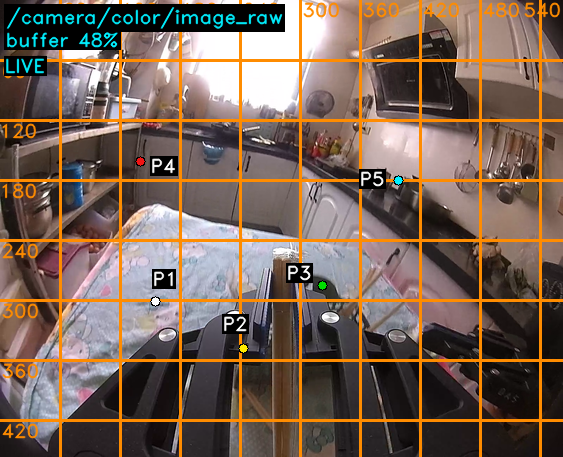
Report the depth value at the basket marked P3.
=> 277 mm.
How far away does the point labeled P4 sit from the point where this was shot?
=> Roughly 1355 mm from the viewpoint.
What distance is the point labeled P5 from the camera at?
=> Its depth is about 1342 mm.
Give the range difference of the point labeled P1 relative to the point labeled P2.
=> My estimate is 258 mm.
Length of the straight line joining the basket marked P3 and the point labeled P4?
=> Close to 1653 mm.
